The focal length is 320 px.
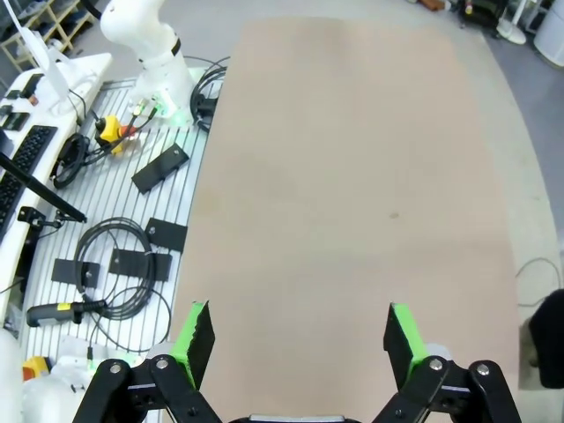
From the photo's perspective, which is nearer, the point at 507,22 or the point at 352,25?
the point at 352,25

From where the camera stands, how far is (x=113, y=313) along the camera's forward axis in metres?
0.619

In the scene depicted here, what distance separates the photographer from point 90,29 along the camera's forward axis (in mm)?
2385

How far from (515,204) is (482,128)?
1.221 m

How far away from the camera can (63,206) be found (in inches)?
21.91

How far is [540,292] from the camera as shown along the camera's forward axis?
1259 mm

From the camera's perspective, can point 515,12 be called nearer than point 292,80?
No

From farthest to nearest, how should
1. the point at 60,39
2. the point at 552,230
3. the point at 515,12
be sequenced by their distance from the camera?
the point at 60,39, the point at 515,12, the point at 552,230

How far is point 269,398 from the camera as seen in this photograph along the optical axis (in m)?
0.426

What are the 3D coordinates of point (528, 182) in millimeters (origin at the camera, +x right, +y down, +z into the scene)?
(1461, -219, 1498)

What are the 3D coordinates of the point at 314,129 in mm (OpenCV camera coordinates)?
(61, -176, 603)

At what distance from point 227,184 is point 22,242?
59.9cm

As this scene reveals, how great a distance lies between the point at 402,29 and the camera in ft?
2.406

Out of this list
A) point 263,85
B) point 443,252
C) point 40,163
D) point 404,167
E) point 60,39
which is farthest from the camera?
point 60,39

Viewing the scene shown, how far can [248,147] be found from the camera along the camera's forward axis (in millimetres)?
594

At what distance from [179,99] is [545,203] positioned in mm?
1964

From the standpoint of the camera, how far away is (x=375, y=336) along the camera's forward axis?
1.484 feet

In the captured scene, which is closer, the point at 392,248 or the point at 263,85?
the point at 392,248

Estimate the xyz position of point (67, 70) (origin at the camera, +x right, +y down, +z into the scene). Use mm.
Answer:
(-768, -534, 870)

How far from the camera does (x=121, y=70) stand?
181.8 cm

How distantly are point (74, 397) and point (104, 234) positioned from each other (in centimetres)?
41.1

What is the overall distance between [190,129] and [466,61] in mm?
2144

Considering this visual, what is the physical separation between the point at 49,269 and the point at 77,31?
10.211 feet
